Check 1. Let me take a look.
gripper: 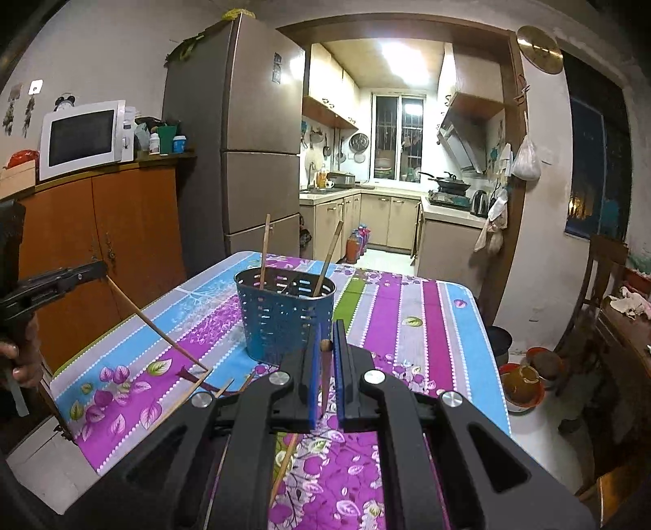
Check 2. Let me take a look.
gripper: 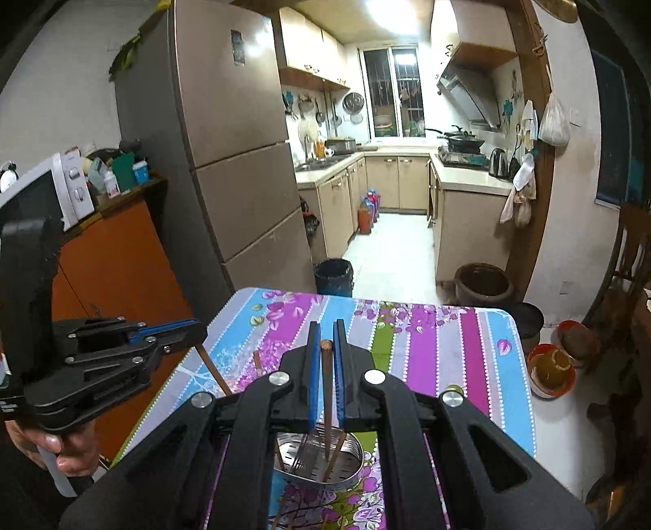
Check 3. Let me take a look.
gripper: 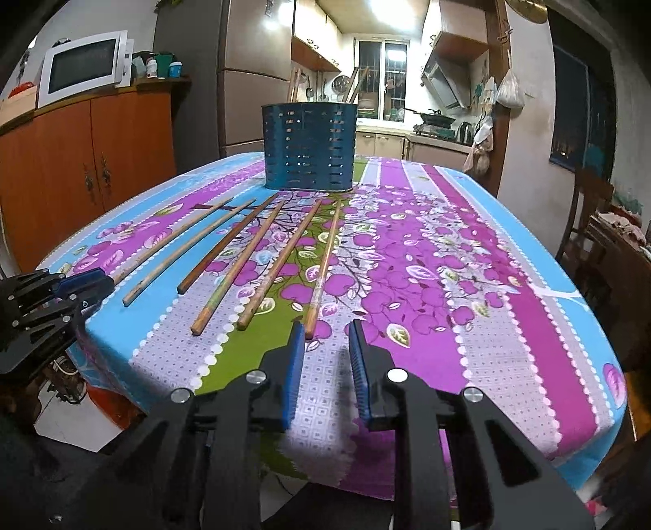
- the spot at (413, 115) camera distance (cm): 293.6
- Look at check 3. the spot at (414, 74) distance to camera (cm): 257.2
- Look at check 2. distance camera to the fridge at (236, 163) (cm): 81.7
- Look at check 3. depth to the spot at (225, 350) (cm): 13.2
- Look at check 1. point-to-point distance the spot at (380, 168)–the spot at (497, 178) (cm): 220.6
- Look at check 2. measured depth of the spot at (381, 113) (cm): 284.1
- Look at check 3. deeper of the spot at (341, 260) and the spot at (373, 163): spot at (373, 163)
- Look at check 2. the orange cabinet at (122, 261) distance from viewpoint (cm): 66.8
